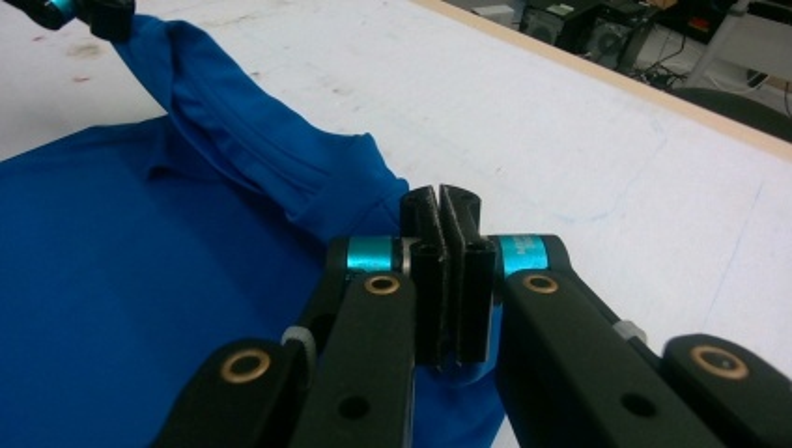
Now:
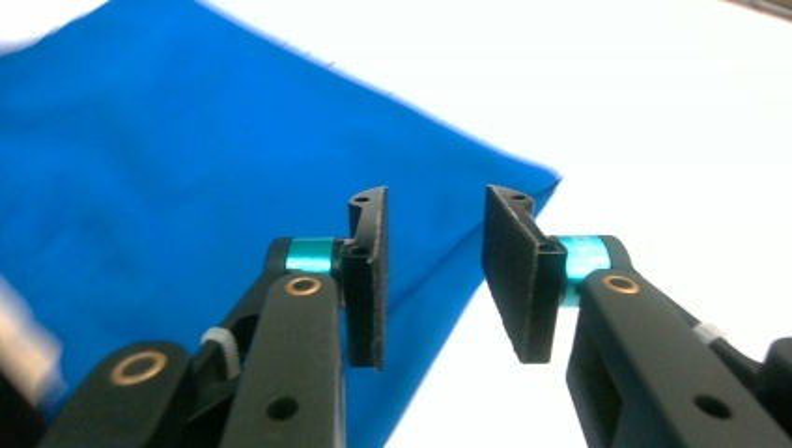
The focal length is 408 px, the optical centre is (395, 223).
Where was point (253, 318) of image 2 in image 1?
on the gripper
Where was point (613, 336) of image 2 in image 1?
on the gripper
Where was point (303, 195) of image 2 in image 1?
hidden
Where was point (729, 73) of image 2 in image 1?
out of view
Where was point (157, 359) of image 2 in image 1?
on the gripper
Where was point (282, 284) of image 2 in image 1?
on the gripper
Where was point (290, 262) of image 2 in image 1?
on the gripper
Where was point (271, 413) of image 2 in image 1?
on the gripper
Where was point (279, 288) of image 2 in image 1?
on the gripper
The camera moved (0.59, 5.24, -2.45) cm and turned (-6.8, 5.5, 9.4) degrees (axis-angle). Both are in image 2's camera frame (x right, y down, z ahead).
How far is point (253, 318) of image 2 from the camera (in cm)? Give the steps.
Same point in image 1: it moves with the camera, so can't triangulate
Estimated depth ≈ 7.3 cm
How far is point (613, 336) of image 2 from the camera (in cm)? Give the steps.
Same point in image 1: it moves with the camera, so can't triangulate
Estimated depth ≈ 6.1 cm
